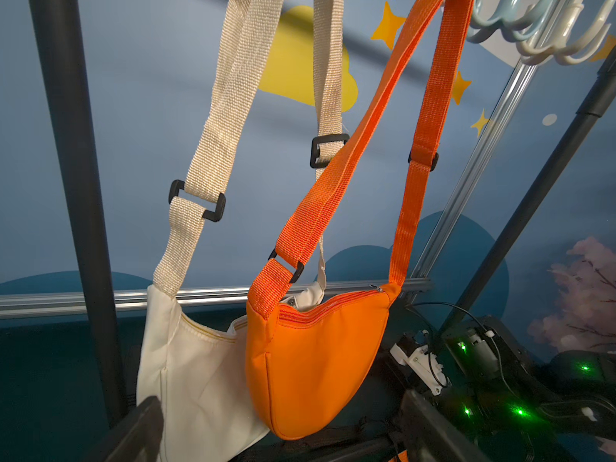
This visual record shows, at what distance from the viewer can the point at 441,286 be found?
88.4 cm

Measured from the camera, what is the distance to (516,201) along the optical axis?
0.742 meters

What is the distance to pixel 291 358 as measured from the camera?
19.4cm

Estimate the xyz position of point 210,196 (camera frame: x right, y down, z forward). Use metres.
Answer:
(-0.061, -0.019, 0.155)

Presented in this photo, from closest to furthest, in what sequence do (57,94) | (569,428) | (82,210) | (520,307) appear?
(57,94)
(82,210)
(569,428)
(520,307)

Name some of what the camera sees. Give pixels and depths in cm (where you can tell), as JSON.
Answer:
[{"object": "cream bag", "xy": [197, 371]}, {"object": "orange bag", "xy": [312, 360], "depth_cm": 20.8}]

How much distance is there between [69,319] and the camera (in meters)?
0.461

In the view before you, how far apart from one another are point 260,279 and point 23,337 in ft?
1.876

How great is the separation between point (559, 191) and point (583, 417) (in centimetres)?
56.7

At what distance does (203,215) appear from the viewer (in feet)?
0.516

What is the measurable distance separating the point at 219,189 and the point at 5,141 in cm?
43.9

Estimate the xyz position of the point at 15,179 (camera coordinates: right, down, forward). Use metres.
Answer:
(-0.457, -0.076, 0.363)

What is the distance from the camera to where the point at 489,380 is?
334 millimetres

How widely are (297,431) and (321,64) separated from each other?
0.946 feet

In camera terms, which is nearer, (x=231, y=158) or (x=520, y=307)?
(x=231, y=158)

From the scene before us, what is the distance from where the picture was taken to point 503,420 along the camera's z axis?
32.7 centimetres

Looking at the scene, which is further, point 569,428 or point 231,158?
point 569,428

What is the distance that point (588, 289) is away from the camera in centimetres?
54.6
